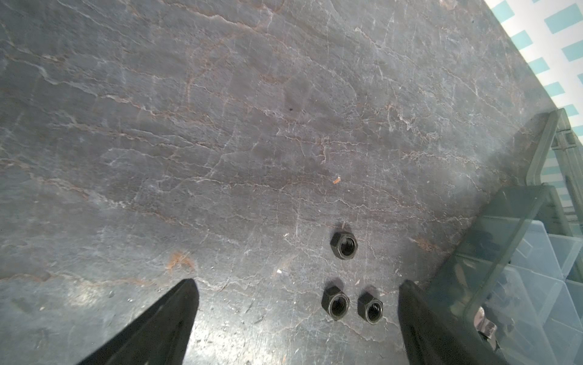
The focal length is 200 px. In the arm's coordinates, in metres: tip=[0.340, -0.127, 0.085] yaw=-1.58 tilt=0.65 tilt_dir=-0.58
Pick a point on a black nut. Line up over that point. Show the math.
Black nut: pixel (345, 245)
Spot straight below the gripper: (259, 251)
Error right in the picture: about 0.078 m
Error up in the picture: about -0.001 m
Picture right, in the arm's axes = (cos(yaw), sin(yaw)) = (cos(-1.58), sin(-1.58)) = (-0.009, -1.000)
Picture up, in the arm's axes = (-sin(yaw), cos(yaw)) = (1.000, -0.009)
Move = error right * picture right + error up * picture up = 0.078 * (-0.009, -1.000) + (-0.001) * (1.000, -0.009) = (-0.002, -0.078) m
Target = tip + move = (0.340, -0.127) + (-0.002, -0.078) = (0.338, -0.205) m
Distance to move = sqrt((-0.002)^2 + (-0.078)^2) = 0.078 m
Lined up before the move (within 0.02 m)? 0.078 >= 0.02, so no
